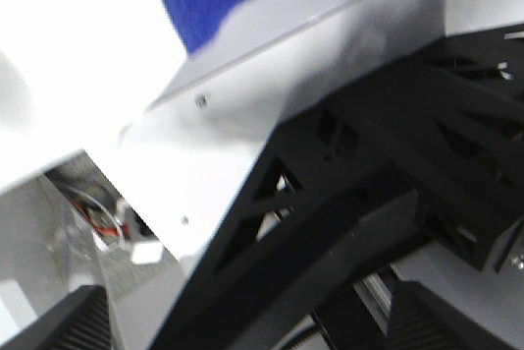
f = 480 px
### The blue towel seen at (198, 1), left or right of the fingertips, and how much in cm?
Looks like 1.2 centimeters left.

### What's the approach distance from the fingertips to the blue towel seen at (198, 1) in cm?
About 3.0 centimeters along the axis.

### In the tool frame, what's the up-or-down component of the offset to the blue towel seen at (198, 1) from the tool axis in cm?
Go 7.4 centimeters up.

